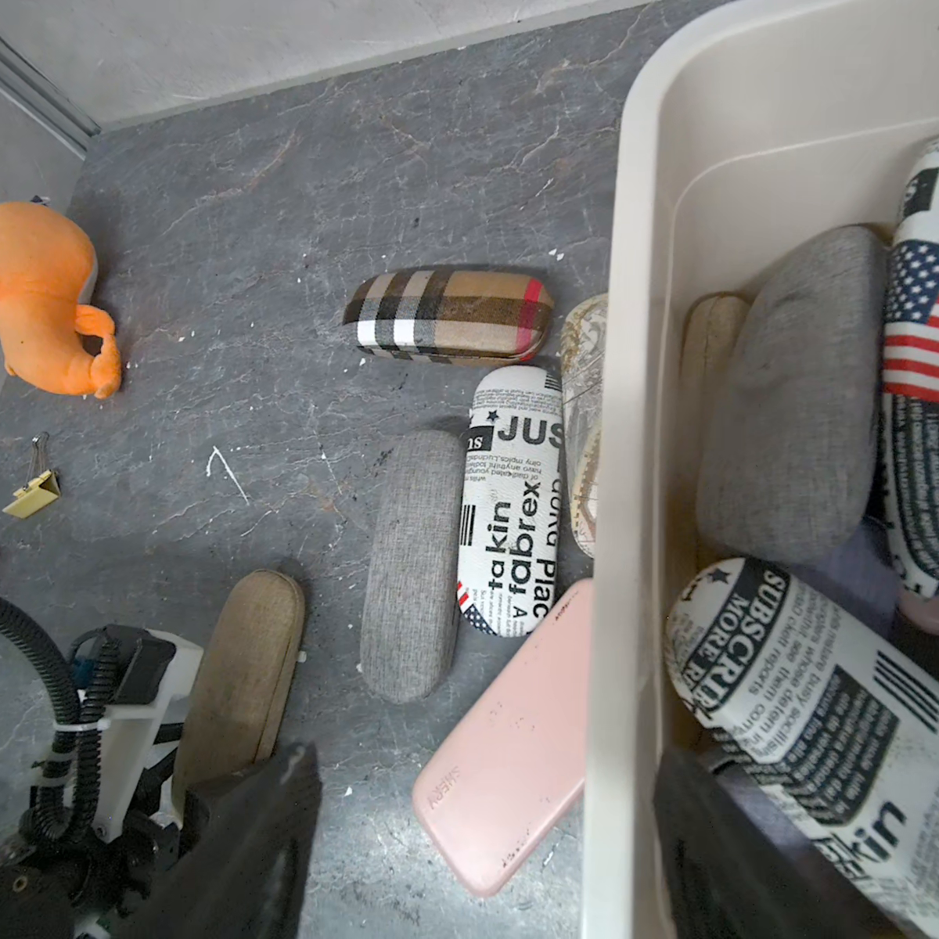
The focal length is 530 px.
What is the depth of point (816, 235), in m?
0.251
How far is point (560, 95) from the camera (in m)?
0.425
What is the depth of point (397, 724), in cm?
34.3
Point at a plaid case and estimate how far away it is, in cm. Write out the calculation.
Pixel: (434, 314)
Edges: (444, 361), (450, 268)
Size in the image = √((450 - 444)² + (361 - 268)²) = 93 px
Actual size ≈ 6.4 cm
Depth = focal length × actual size / size in the image = 530 × 6.4 / 93 = 36.5 cm
